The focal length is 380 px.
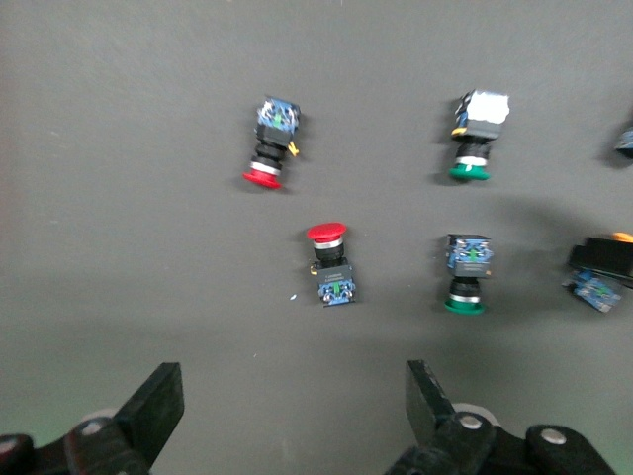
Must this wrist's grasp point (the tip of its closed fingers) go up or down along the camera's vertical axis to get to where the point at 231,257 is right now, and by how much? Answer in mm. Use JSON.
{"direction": "up", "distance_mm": 46}

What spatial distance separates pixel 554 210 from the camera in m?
0.394

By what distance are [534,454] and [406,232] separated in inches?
12.20

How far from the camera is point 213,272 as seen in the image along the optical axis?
398 mm

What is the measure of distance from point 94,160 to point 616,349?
0.592 metres

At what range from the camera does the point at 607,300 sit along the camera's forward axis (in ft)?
1.245

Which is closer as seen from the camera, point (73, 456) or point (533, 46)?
point (73, 456)

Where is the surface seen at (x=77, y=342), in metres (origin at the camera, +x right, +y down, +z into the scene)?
(-0.261, 0.109, 0.409)

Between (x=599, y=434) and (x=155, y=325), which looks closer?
(x=155, y=325)

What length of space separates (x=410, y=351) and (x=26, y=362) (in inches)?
16.52

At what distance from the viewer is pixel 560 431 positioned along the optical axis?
0.097m

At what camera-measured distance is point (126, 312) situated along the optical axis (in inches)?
15.89

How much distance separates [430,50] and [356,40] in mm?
71

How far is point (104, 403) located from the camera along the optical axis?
0.425 m

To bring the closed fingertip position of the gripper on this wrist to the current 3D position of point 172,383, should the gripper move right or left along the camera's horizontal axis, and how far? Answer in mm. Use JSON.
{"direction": "left", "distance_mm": 44}

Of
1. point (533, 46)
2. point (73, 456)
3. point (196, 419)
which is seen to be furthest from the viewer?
point (196, 419)

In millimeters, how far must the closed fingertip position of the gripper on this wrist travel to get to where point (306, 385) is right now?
280

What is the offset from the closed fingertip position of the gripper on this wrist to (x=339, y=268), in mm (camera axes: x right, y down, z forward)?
(30, -36, 208)

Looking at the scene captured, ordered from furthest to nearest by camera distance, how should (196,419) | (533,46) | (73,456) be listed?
(196,419) → (533,46) → (73,456)

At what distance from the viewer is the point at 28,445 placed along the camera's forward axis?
0.100 m

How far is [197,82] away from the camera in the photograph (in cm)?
36.0

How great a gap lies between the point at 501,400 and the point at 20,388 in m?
0.539

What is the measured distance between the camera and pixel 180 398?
0.153 m

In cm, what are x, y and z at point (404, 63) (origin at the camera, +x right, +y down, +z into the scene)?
(8.0, -16.8, 36.1)

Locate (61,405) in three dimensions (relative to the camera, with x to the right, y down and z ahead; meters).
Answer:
(-0.288, 0.183, 0.424)

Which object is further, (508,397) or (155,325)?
(508,397)

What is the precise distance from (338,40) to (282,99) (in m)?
0.075
